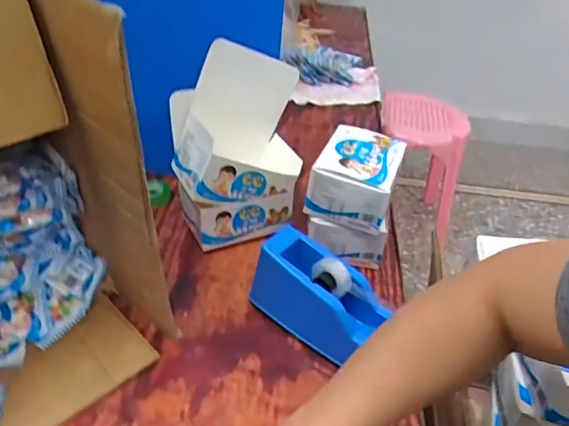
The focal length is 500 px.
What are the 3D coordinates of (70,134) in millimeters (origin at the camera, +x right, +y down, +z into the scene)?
(-217, -80, 511)

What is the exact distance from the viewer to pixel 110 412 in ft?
1.72

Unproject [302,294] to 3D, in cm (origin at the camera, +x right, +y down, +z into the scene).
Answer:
(2.0, 9.4, 58.3)

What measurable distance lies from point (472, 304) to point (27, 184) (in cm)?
44.6

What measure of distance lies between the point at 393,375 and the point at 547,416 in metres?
0.22

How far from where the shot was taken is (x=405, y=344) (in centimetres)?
38.1

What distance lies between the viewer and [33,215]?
517 mm

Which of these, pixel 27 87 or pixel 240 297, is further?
pixel 240 297

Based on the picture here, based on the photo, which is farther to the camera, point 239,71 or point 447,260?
point 447,260

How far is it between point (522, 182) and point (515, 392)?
1.99 m

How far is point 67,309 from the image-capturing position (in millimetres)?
587

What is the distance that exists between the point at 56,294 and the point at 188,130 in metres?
0.28

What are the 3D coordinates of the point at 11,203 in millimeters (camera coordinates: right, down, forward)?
(-276, -10, 509)

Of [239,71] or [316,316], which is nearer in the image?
[316,316]

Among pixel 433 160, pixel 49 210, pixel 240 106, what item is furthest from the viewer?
pixel 433 160

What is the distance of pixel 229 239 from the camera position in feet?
2.40

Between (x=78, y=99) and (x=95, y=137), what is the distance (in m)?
0.04

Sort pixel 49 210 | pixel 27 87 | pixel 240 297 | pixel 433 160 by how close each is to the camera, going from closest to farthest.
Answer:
pixel 27 87 < pixel 49 210 < pixel 240 297 < pixel 433 160

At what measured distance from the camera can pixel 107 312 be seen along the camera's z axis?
0.61 m

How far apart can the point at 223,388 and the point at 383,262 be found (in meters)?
0.31

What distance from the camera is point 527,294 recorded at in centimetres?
34.5

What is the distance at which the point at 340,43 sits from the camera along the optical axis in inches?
67.54

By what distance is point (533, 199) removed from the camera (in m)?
2.16
